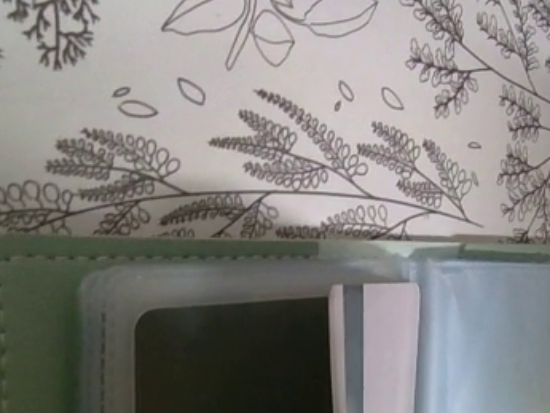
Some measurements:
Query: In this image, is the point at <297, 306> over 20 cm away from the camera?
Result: No
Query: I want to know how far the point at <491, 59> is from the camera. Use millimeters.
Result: 156 mm.
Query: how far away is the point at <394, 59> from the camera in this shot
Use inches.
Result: Maybe 5.4 in.
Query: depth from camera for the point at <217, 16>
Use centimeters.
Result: Around 11.2 cm.
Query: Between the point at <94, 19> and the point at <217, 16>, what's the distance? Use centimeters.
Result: Roughly 2.2 cm.
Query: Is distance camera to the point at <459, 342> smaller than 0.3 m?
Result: Yes
